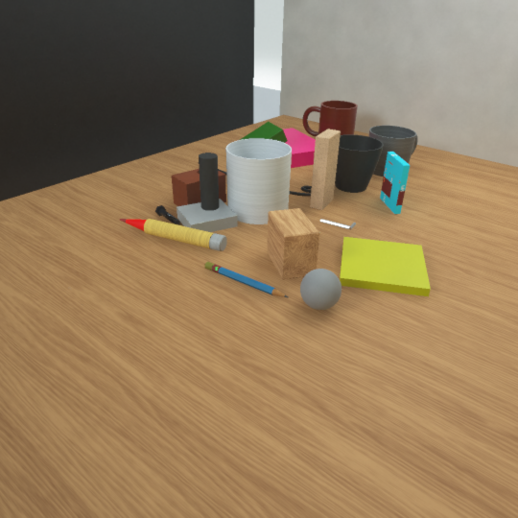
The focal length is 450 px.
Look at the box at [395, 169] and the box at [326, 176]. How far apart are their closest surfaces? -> 7.2 cm
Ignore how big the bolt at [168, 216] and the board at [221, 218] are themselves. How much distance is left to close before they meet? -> 0.4 cm
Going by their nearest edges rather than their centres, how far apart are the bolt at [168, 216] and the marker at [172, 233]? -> 1.6 cm
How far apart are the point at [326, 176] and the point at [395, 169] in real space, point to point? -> 9.5 cm
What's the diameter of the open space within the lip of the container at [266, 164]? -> 8.1 cm
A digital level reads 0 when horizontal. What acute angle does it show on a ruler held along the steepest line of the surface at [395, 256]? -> 0 deg
